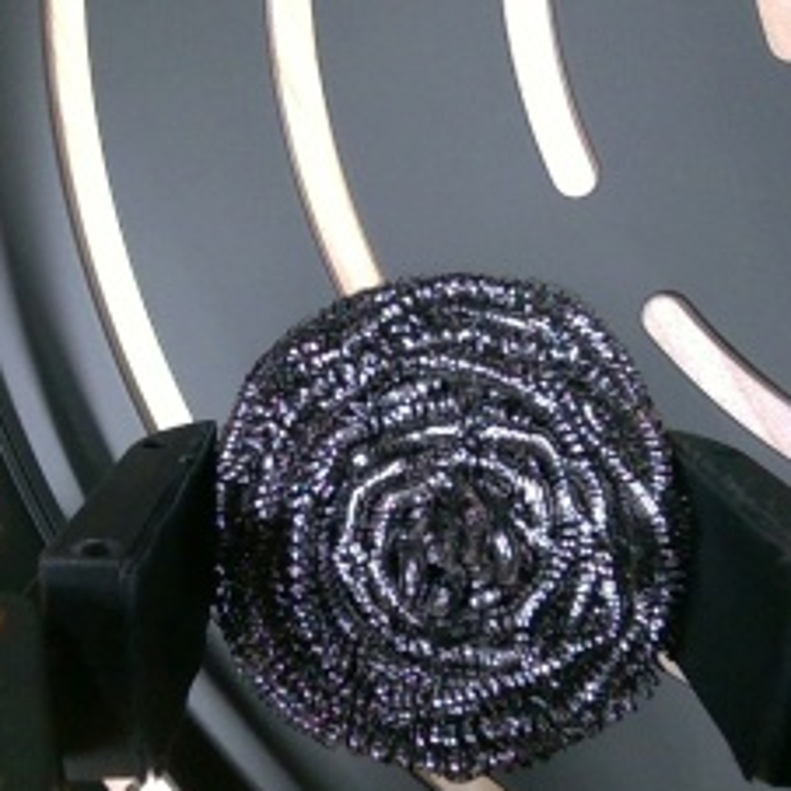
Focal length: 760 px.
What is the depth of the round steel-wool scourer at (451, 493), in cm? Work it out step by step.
Physical span ≈ 4.7 cm
Edges: (451, 278), (451, 775)
Span in pixels = 775 - 278 = 497 px
Depth = focal length · physical span / span in pixels = 760 · 4.7 / 497 = 7.2 cm
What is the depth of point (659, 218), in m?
0.128
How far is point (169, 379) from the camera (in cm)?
13.5
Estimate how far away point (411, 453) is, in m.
0.070
